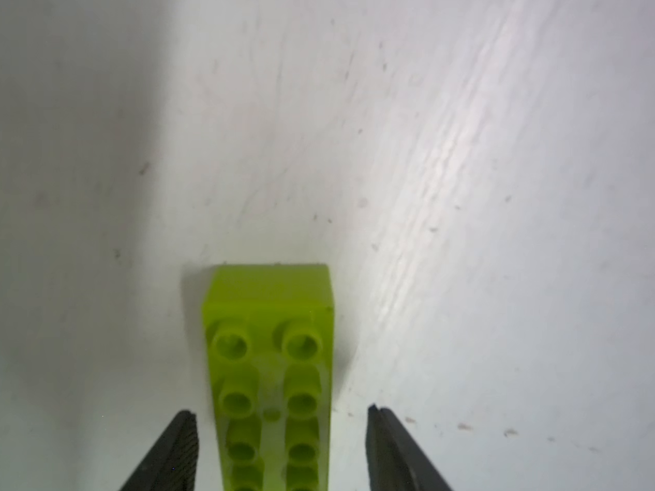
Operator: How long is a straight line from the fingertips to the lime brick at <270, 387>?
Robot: 15mm
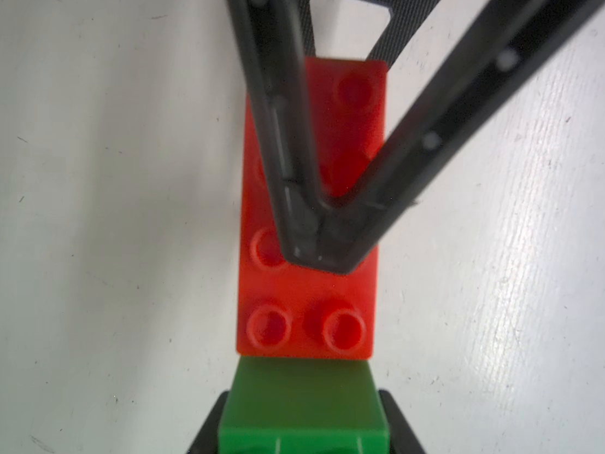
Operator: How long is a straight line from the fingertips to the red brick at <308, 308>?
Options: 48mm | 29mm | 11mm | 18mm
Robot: 29mm
